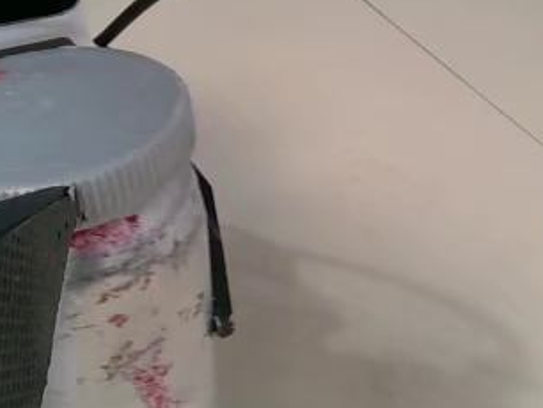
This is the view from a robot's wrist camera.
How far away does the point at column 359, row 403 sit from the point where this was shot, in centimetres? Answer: It's roughly 29 centimetres from the lens.
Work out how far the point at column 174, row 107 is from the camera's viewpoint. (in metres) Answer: Looks like 0.13 metres.
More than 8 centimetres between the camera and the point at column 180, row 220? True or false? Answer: True.
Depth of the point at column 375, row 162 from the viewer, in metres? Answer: Maybe 0.41 metres.
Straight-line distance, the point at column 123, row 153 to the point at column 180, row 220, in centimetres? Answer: ~2 centimetres
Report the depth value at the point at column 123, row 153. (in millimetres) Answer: Close to 116 millimetres.
